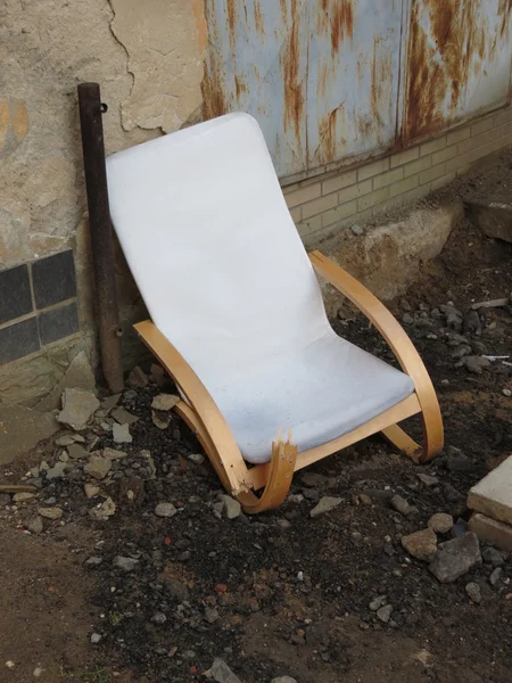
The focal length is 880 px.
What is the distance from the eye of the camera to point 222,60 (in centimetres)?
355

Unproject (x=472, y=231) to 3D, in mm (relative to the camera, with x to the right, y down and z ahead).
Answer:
(1268, -642, 5137)

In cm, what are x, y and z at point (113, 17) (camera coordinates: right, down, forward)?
(-50, -114, 308)

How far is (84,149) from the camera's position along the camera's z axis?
3035 millimetres

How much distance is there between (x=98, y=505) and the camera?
9.72 feet

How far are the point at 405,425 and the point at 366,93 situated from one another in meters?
1.70

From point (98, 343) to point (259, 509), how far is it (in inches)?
38.3

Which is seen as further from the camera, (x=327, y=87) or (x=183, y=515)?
(x=327, y=87)

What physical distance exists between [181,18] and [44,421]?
5.22 feet

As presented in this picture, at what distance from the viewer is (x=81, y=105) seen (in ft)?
9.76

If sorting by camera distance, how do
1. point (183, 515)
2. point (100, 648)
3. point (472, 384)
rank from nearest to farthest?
point (100, 648)
point (183, 515)
point (472, 384)

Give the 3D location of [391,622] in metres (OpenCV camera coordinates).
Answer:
(0.40, 0.83, 2.59)

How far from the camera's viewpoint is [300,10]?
12.5 ft

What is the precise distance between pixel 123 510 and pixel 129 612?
0.47 meters

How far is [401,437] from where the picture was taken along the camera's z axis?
3.40 m

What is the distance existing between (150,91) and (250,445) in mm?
1393

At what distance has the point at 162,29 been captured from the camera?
10.7 ft

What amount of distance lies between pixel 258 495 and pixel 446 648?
2.91ft

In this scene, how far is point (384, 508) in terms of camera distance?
10.1ft

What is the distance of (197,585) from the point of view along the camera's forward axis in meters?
2.68

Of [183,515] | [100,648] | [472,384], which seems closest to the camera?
[100,648]

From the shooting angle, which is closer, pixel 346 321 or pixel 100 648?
pixel 100 648

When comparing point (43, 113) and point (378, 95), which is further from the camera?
point (378, 95)
